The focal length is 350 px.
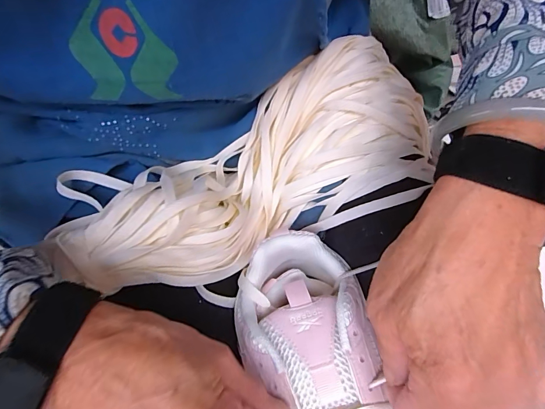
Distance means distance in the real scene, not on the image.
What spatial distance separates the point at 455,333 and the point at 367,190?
0.145 meters

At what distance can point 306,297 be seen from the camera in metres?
0.245

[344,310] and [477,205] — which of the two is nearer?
[477,205]

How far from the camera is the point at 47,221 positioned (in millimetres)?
288

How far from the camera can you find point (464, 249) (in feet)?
0.460

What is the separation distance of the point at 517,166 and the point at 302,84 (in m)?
0.181

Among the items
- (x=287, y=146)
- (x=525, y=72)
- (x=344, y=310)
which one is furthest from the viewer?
(x=287, y=146)

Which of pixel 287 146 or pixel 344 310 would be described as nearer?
pixel 344 310

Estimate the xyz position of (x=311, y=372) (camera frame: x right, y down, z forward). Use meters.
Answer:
(0.024, 0.102, 0.213)

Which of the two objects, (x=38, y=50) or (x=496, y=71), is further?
(x=38, y=50)

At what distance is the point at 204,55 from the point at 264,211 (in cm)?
12.7

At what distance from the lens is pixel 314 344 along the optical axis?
22.2 cm

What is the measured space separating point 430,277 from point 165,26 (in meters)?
0.186

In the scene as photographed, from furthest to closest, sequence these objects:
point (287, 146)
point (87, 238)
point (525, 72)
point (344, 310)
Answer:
point (287, 146), point (87, 238), point (344, 310), point (525, 72)

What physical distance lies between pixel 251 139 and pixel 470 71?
0.574 feet

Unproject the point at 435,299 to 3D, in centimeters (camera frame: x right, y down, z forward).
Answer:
(6.8, 4.0, 14.3)

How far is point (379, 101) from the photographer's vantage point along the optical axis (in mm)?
274

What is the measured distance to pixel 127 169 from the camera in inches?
11.65

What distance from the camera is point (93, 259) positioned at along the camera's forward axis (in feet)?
0.774

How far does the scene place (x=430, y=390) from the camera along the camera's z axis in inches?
5.65

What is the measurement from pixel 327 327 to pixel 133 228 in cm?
14.5

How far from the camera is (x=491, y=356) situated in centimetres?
13.7

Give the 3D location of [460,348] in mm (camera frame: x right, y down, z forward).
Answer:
(77, 58, 138)
